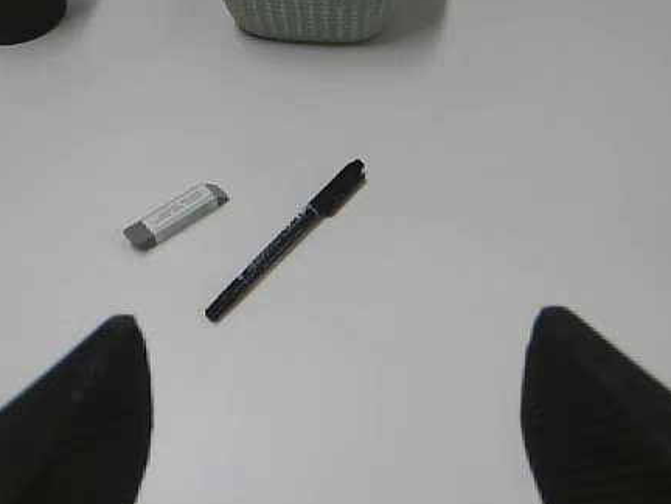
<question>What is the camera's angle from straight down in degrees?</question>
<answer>Approx. 36°</answer>
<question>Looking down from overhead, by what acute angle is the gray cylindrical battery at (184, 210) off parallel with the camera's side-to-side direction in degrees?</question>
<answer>Approx. 40°</answer>
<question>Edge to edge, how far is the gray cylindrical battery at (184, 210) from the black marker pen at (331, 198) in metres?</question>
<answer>Approx. 0.04 m</answer>
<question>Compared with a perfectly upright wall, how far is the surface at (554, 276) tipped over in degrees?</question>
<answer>Approx. 90°</answer>
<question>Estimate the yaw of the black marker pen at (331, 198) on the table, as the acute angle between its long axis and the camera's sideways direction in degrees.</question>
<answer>Approx. 43°</answer>
